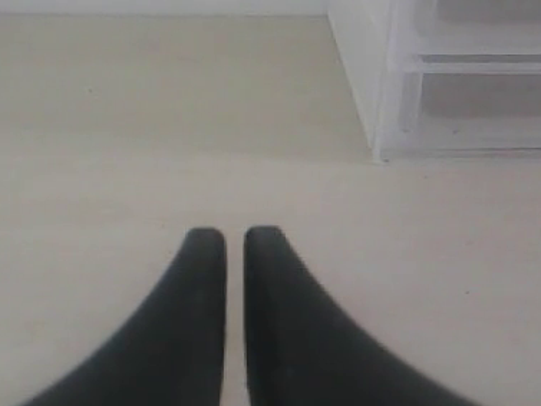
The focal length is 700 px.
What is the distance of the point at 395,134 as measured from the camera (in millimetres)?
477

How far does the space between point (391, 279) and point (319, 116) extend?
170 mm

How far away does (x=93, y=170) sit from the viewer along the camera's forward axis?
46.5cm

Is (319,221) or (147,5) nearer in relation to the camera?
(319,221)

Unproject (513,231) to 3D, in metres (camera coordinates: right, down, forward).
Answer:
(0.143, 0.016, 0.433)

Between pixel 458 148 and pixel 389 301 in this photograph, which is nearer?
pixel 389 301

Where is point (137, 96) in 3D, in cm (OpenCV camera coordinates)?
(-10.4, -8.2, 54.2)

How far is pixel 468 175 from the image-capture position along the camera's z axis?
47.6 centimetres

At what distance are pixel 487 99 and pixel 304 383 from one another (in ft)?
1.413

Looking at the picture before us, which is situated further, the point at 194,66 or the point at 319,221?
the point at 194,66

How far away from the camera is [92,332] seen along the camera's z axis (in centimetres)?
35.8

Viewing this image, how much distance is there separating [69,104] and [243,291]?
0.455 m

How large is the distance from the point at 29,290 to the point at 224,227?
0.376ft

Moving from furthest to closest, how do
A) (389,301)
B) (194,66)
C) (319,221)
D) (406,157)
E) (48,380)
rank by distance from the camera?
(194,66), (406,157), (319,221), (389,301), (48,380)

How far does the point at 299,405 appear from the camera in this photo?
66mm

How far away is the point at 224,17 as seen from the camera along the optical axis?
2.192 ft

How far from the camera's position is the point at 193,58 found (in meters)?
0.598

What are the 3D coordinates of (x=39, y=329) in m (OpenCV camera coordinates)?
(-0.115, 0.062, 0.359)

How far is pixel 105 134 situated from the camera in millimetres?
499

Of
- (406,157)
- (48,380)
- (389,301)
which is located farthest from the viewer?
(406,157)

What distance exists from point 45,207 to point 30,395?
0.137 metres

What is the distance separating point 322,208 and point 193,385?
375 mm

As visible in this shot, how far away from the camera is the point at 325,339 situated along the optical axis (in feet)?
0.267
